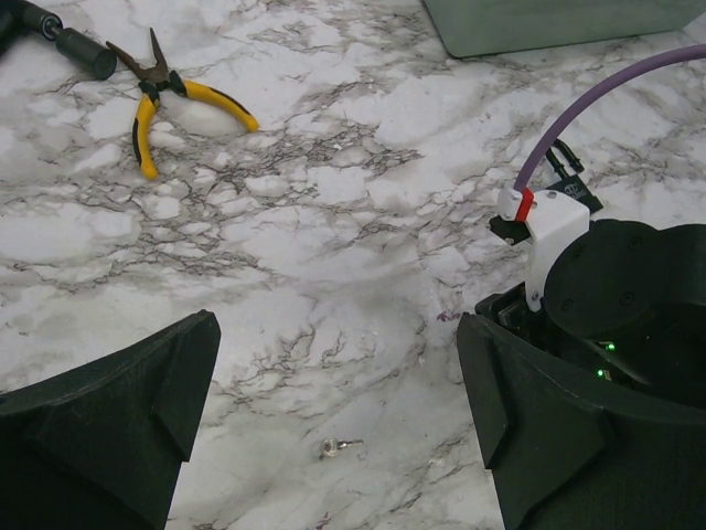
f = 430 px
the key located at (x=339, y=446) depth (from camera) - 14 inches.
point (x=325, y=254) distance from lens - 16 inches.
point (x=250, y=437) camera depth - 13 inches.
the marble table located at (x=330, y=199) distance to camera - 16 inches.
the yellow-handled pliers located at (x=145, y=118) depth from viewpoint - 15 inches.
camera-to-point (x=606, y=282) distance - 7 inches.
